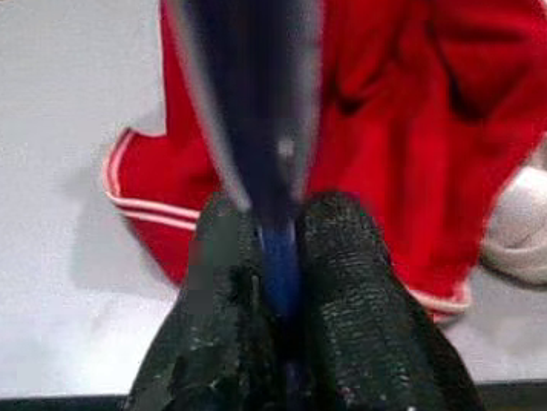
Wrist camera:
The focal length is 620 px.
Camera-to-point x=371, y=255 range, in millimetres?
74
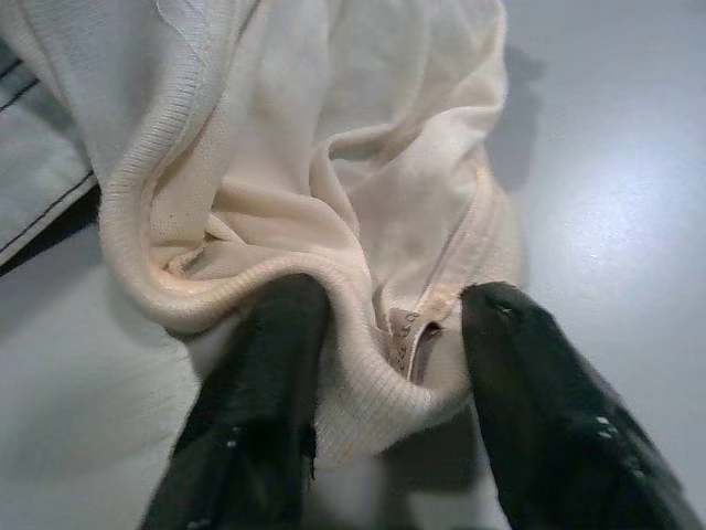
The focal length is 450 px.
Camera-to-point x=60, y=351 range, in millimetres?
108
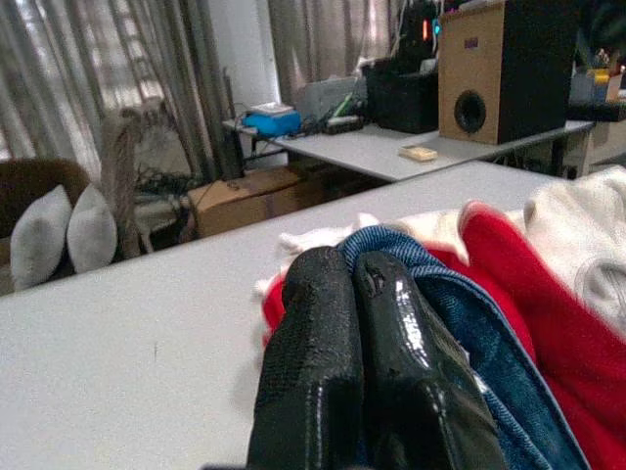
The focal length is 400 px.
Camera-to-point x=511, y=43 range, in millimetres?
879
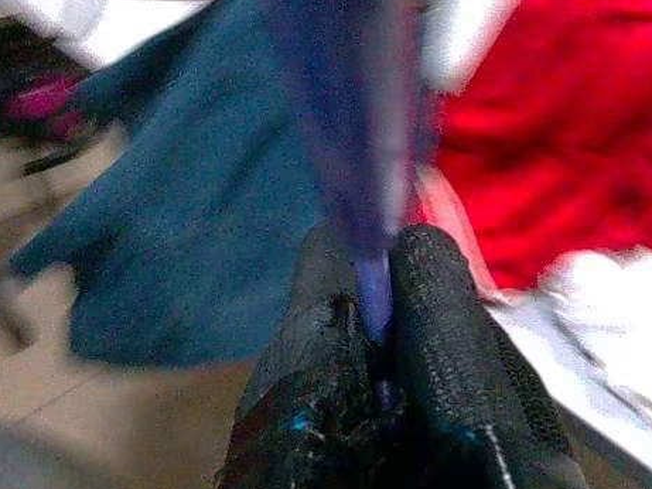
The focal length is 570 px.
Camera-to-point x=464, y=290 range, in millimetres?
72
